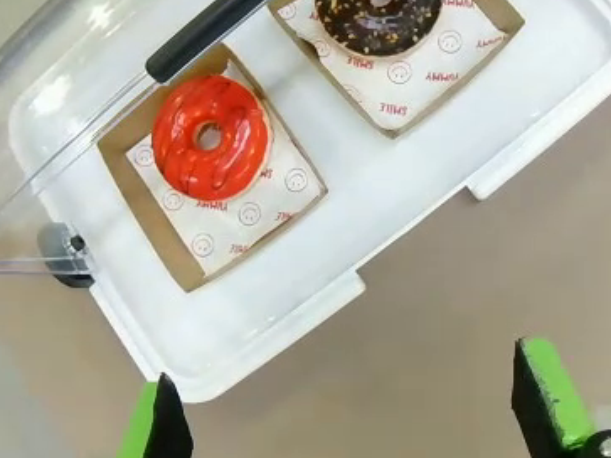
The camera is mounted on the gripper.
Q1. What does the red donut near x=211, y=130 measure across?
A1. 8.7 cm

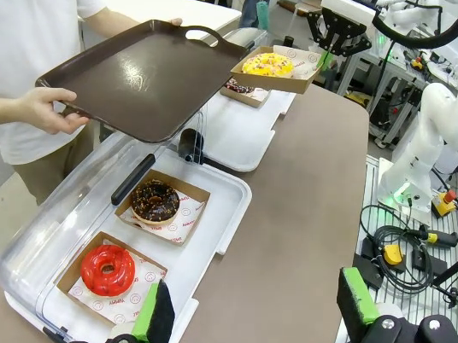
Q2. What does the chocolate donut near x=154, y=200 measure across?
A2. 8.9 cm

